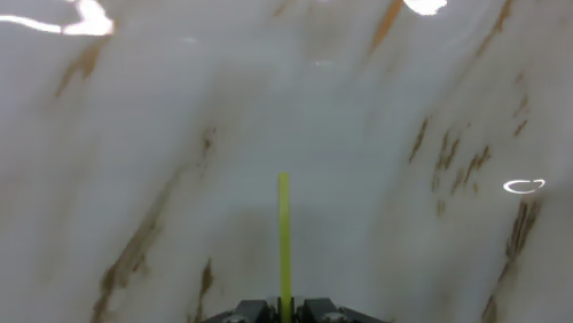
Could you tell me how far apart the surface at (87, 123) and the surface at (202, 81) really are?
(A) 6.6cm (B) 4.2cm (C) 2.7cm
A
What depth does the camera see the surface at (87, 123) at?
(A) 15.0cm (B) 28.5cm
B
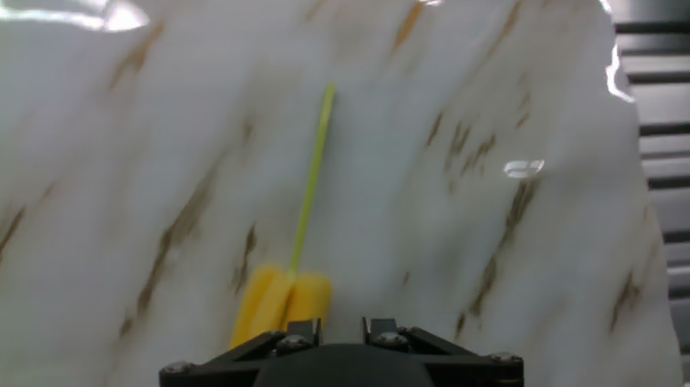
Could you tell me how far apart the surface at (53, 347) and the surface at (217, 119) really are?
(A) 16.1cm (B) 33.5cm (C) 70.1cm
A
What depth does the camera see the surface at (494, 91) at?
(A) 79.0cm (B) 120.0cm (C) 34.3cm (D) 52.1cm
C
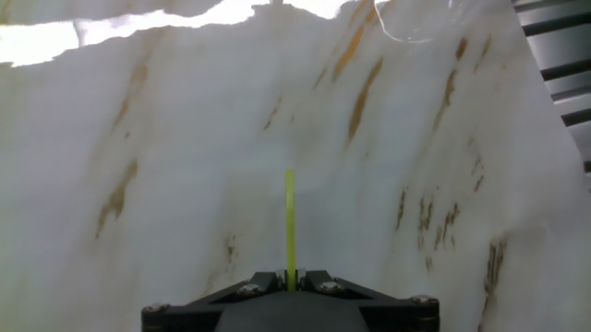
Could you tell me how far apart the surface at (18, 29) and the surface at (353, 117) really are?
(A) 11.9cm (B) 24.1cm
B
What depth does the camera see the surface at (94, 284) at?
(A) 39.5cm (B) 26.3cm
B
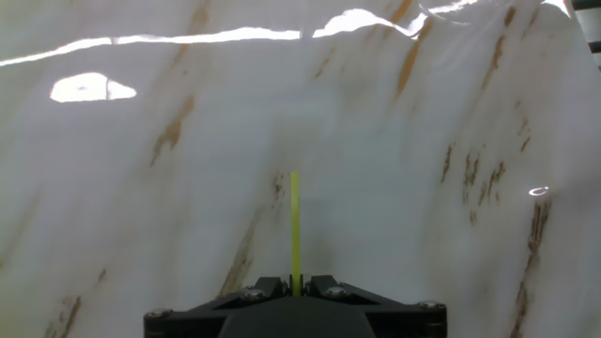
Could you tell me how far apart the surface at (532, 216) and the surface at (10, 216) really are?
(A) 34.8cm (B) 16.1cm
A
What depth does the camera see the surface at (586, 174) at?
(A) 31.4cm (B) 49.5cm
A
